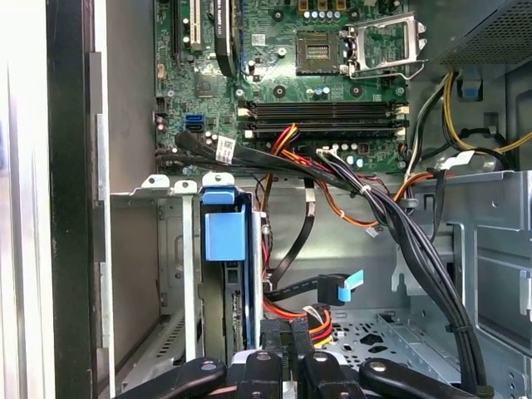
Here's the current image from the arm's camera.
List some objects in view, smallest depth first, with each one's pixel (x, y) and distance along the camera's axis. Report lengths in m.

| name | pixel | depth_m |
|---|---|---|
| black cable bundle | [422, 258] | 0.218 |
| black cable bundle | [243, 157] | 0.247 |
| yellow cable | [293, 129] | 0.257 |
| black memory slot | [310, 131] | 0.294 |
| orange wire | [399, 194] | 0.300 |
| yellow cable | [448, 86] | 0.304 |
| black memory slot | [174, 12] | 0.309 |
| black memory slot | [294, 112] | 0.311 |
| blue SATA port | [192, 119] | 0.312 |
| metal CPU socket bracket | [357, 67] | 0.315 |
| green motherboard | [290, 52] | 0.319 |

